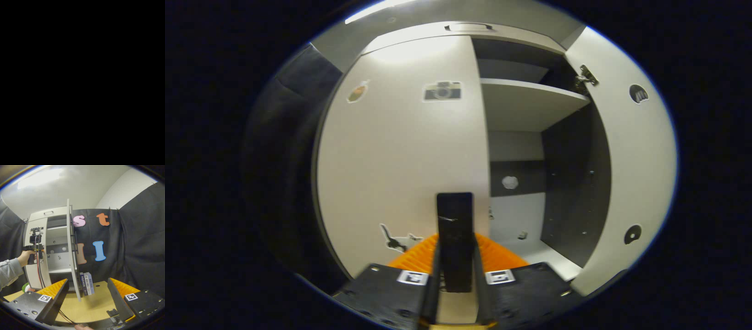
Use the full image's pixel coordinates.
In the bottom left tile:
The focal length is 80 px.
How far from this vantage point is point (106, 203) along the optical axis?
1594 millimetres

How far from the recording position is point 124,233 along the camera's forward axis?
1.040 metres

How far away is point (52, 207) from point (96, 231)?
2.403 feet

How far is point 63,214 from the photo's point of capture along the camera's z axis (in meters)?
0.700

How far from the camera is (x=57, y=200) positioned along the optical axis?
1784mm

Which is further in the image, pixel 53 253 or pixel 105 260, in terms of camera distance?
pixel 105 260

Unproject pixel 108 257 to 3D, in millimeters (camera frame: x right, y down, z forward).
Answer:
(372, 173, 1022)

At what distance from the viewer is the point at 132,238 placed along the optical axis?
34.32 inches

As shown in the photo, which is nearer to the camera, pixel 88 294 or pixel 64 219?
pixel 88 294

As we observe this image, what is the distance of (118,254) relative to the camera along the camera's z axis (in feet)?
3.357

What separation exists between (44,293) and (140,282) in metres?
1.111

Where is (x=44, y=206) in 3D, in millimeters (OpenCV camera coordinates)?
(-1319, -1558, 1880)

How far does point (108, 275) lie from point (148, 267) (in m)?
0.624

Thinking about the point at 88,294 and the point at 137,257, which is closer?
the point at 88,294

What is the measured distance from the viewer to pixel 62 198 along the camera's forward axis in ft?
5.726

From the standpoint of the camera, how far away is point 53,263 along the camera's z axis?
0.892m

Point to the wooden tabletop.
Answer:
[91,307]

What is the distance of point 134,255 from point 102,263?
19.16 inches

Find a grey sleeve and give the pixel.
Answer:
(1, 274)
